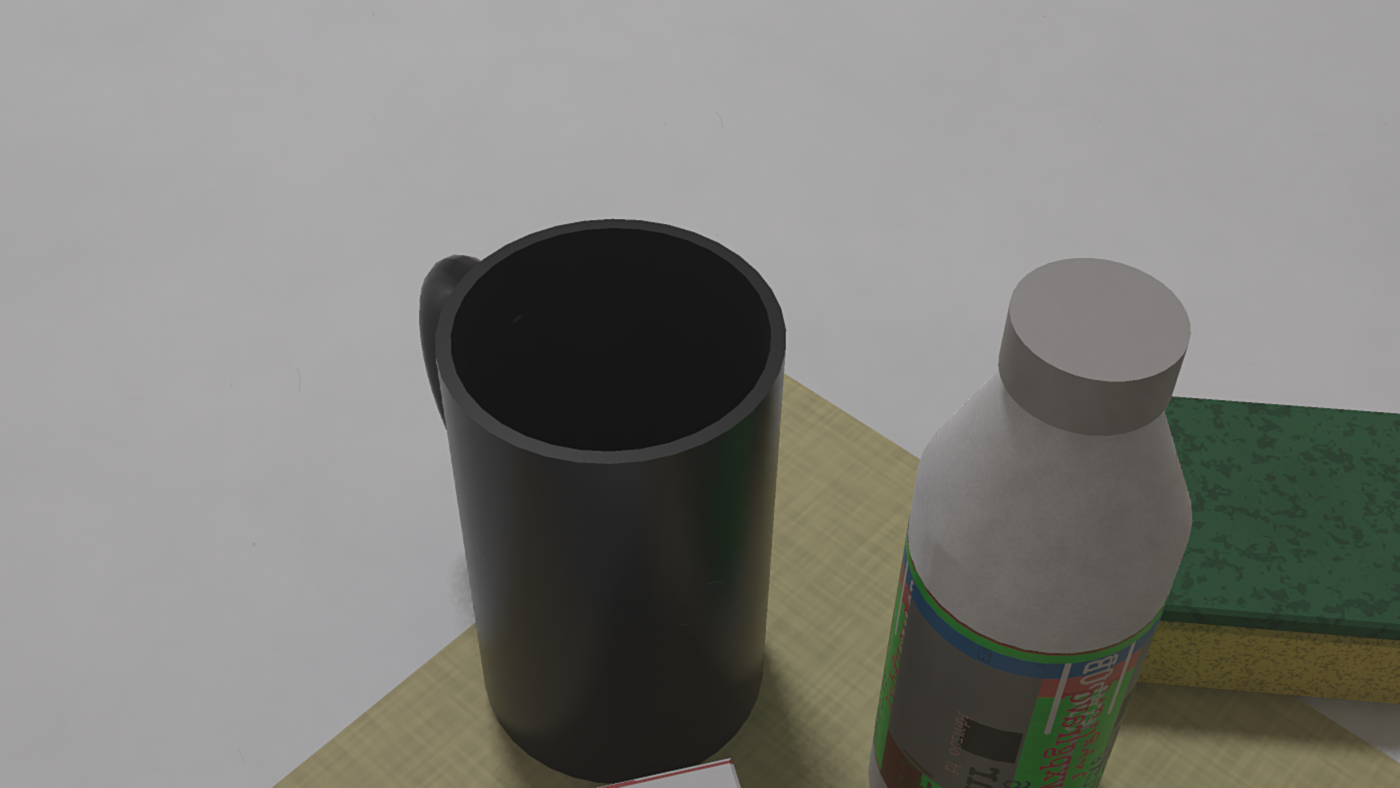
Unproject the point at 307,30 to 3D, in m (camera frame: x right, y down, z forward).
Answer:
(-0.143, -0.132, 0.589)

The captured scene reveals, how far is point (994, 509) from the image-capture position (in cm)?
28.5

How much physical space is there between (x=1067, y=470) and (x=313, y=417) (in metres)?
0.25

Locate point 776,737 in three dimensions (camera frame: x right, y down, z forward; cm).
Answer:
(1.8, 8.2, 38.6)

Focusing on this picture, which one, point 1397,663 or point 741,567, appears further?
point 1397,663

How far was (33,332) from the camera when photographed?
0.48m

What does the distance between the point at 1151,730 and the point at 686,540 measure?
142mm

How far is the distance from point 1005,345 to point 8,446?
30.0cm

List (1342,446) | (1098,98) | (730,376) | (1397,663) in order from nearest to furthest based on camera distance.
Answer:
1. (730,376)
2. (1397,663)
3. (1342,446)
4. (1098,98)

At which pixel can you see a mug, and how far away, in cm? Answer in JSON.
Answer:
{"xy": [613, 540], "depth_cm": 31.1}

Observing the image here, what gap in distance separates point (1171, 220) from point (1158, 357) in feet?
0.90

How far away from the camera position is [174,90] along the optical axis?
1.846 ft

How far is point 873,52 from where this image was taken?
58.4cm

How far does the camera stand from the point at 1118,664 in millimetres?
305

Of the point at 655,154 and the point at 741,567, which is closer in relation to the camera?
the point at 741,567

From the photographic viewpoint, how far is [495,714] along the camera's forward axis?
0.39 m

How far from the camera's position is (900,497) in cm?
43.8

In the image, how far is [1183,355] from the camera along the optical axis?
26.5cm
